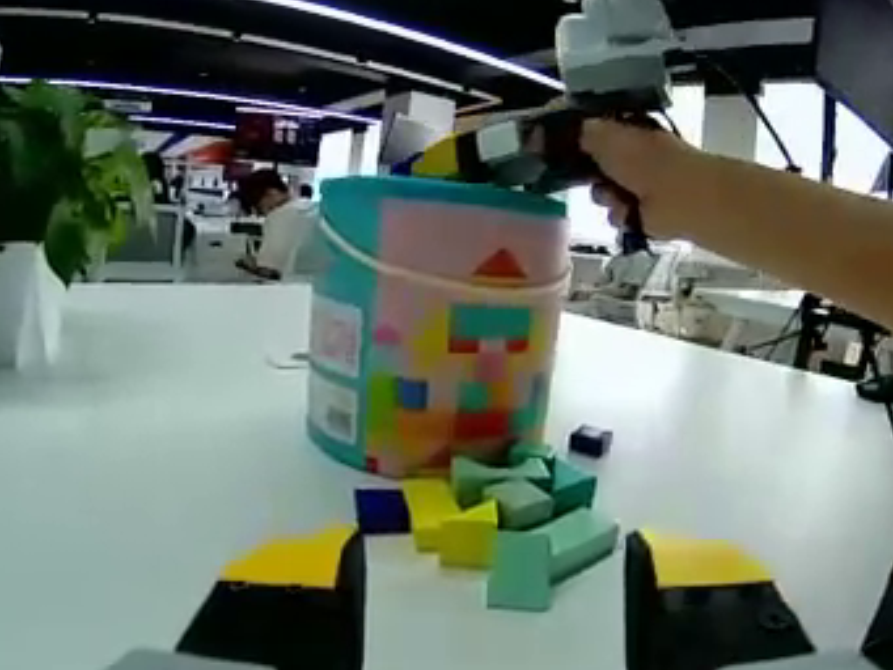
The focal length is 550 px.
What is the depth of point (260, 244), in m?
2.615
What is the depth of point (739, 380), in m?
0.731
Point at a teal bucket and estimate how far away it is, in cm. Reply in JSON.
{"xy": [441, 281], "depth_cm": 34.3}
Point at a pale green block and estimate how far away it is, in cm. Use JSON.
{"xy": [525, 503], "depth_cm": 28.9}
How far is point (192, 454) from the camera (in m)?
0.344
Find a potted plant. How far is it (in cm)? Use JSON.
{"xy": [11, 189], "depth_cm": 35.1}
